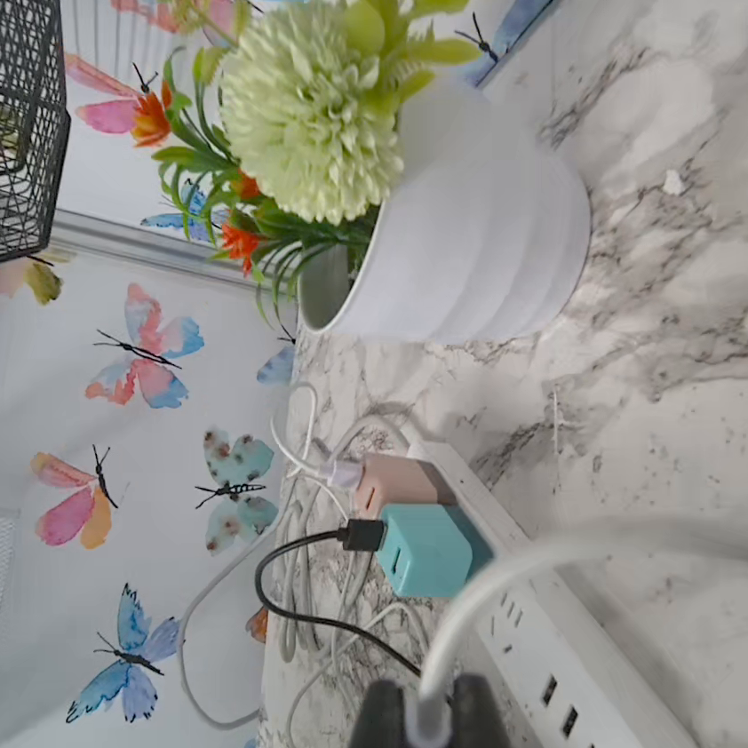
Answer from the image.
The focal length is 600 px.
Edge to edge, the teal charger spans 5.3 cm.
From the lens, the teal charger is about 27.3 cm away.
